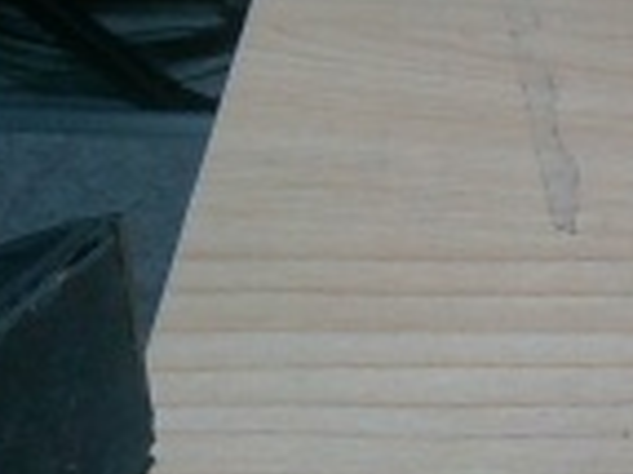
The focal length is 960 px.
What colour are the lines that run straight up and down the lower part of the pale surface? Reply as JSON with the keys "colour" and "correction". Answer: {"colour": "light brown", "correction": "The lines run from side to side, not up and down."}
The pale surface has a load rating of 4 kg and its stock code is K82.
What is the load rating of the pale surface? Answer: 4 kg
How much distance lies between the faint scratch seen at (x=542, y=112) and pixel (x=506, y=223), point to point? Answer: About 2.0 inches apart.
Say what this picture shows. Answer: A pale wooden board with visible grain and a narrow grey mark fills most of the view, with a dark object at the lower left and a dim, dark background behind.
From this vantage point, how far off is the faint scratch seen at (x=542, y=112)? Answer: The faint scratch seen at (x=542, y=112) sits about 10.3 inches away.
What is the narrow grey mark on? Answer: The pale wooden board
